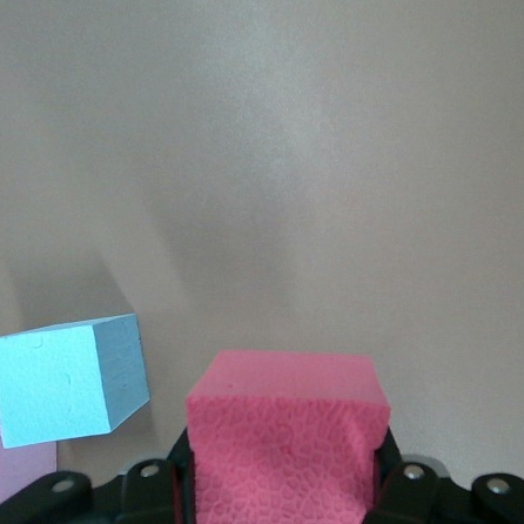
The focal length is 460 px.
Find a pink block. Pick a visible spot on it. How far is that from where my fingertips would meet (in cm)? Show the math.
Where the fingertips would meet: at (289, 447), depth ≈ 16.4 cm
Pink block: at (289, 425), depth ≈ 12.3 cm
Forward = object depth - fingertip depth = 12.3 - 16.4 = -4.1 cm
Right of the fingertips ≈ 0.2 cm
Down from the fingertips ≈ -2.1 cm
Total distance = √(forward² + right² + down²) = √((-4.1)² + 0.2² + (-2.1)²) = 4.6 cm
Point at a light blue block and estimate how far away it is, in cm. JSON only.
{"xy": [68, 381], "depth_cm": 24.3}
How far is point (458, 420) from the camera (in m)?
0.31
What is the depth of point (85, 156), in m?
0.30
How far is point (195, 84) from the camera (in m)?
0.30
